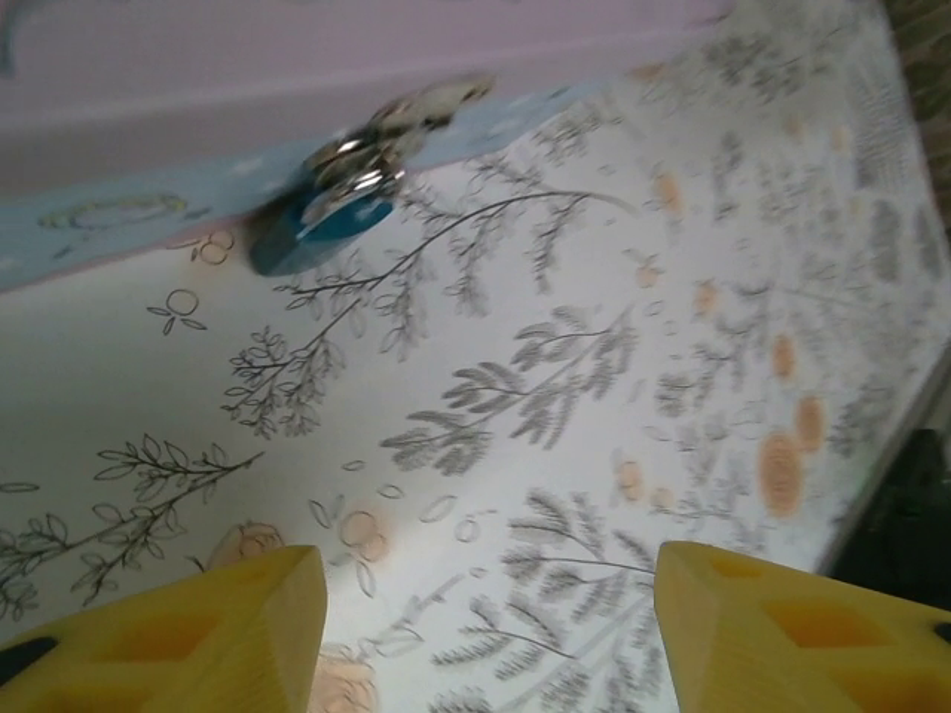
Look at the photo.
> What lateral correction lines the TCP up with the padlock seen at x=335, y=213? Roughly is fine.
Left 3 cm
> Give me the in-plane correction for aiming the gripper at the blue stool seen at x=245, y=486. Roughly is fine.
The camera can't see the blue stool from here.
